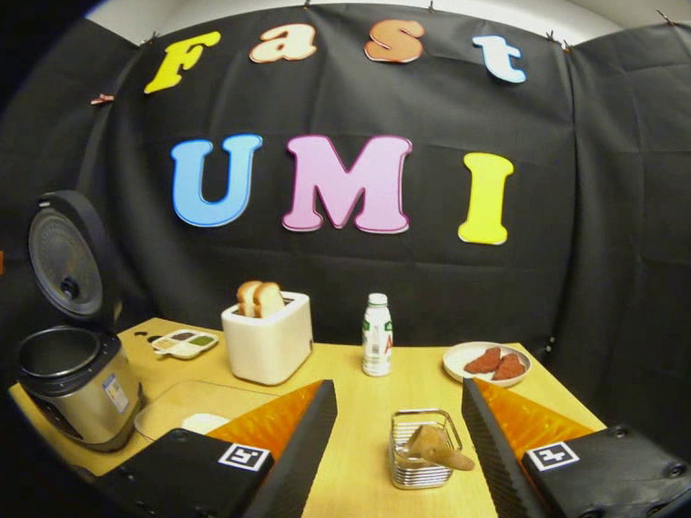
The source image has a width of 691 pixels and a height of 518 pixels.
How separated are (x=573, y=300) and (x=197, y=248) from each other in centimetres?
123.9

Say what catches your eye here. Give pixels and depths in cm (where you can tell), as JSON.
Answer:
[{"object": "flat board", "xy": [199, 410]}, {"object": "white toaster", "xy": [268, 341], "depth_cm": 52.3}, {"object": "wooden table", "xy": [361, 501]}, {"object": "open cooker", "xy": [80, 381]}, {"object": "wire chopstick holder", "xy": [424, 451]}, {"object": "small divided dish", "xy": [185, 342], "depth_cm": 66.6}]

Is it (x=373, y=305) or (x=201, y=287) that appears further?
(x=201, y=287)

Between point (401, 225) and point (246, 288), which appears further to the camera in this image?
point (401, 225)

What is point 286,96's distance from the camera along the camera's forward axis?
789 mm

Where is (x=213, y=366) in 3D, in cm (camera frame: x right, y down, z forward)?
(-32.0, 27.9, 59.3)

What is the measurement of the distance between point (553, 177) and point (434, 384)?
0.822 metres

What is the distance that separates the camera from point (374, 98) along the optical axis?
0.776 meters

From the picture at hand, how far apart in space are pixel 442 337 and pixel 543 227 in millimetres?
521

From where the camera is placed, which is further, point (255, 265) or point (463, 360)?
point (255, 265)

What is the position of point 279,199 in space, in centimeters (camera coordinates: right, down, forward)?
(-19.6, -19.2, 82.5)

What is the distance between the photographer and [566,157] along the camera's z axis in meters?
0.736

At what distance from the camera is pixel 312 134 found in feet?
2.624

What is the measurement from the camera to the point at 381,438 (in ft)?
1.233

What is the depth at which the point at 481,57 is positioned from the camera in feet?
2.380

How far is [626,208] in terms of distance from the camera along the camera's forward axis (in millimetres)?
562

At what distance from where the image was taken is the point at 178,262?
849mm

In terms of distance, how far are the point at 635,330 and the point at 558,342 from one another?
297 mm
